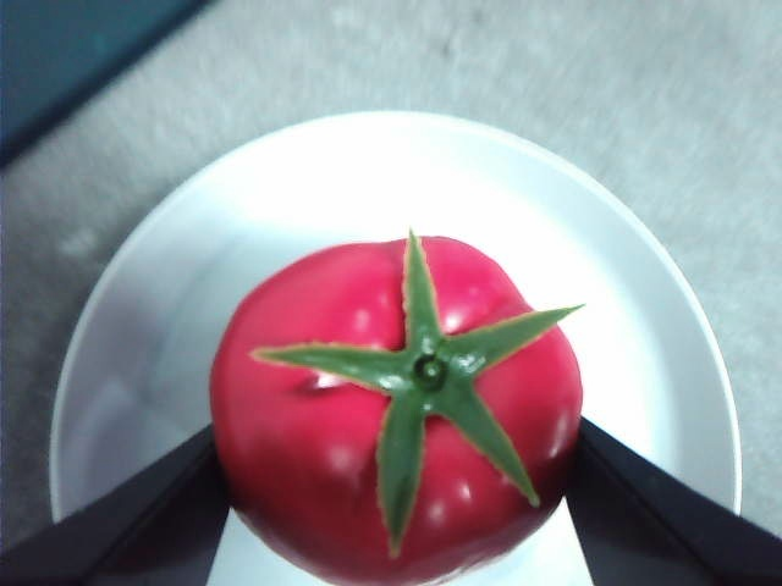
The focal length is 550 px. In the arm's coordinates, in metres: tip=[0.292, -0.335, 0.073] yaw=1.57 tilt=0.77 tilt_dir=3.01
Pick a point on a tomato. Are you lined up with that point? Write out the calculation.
Tomato: at (391, 415)
Spot straight below the gripper: (404, 426)
Error right in the image: about -0.005 m
Error up in the image: about -0.002 m
Image right, in the arm's axes = (cos(yaw), sin(yaw)) = (cos(1.57), sin(1.57)) = (0.001, 1.000)
Image up, in the arm's axes = (-sin(yaw), cos(yaw)) = (-1.000, 0.001)
Move = error right * image right + error up * image up = -0.005 * (0.001, 1.000) + (-0.002) * (-1.000, 0.001) = (0.002, -0.005) m
Goal = tip + move = (0.292, -0.335) + (0.002, -0.005) = (0.294, -0.340) m
Length of the move = sqrt(0.002^2 + (-0.005)^2) = 0.005 m
Lined up (within 0.02 m)? 0.005 < 0.02, so yes
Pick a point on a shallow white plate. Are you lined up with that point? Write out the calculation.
Shallow white plate: at (367, 183)
Spot straight below the gripper: (404, 426)
Error right in the image: about -0.007 m
Error up in the image: about 0.087 m
Image right, in the arm's axes = (cos(yaw), sin(yaw)) = (cos(1.57), sin(1.57)) = (0.001, 1.000)
Image up, in the arm's axes = (-sin(yaw), cos(yaw)) = (-1.000, 0.001)
Move = error right * image right + error up * image up = -0.007 * (0.001, 1.000) + 0.087 * (-1.000, 0.001) = (-0.087, -0.007) m
Goal = tip + move = (0.292, -0.335) + (-0.087, -0.007) = (0.205, -0.342) m
Length of the move = sqrt((-0.087)^2 + (-0.007)^2) = 0.087 m
Lined up (within 0.02 m)? 0.087 >= 0.02, so no
